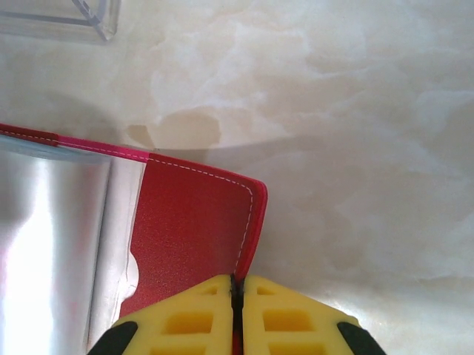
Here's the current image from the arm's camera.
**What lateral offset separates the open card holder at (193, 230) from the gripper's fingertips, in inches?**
Probably 0.7 in to the left.

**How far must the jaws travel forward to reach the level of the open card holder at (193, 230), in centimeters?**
Looks like 2.5 cm.

